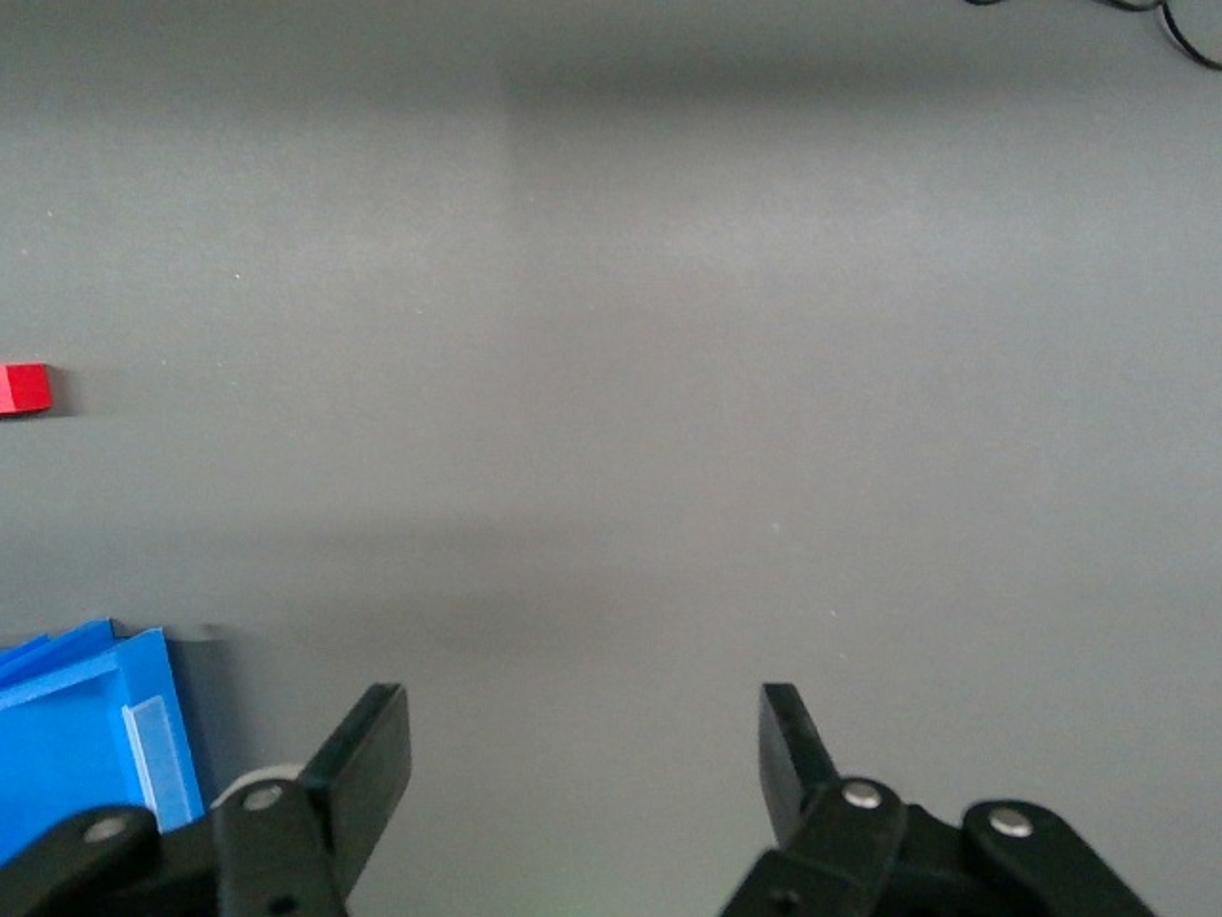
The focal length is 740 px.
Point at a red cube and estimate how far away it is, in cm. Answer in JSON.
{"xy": [25, 388], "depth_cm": 56.2}
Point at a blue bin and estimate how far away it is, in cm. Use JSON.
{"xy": [75, 736], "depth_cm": 64.0}
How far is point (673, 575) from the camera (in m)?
0.595
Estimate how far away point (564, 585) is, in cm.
60.0
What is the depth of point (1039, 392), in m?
0.554
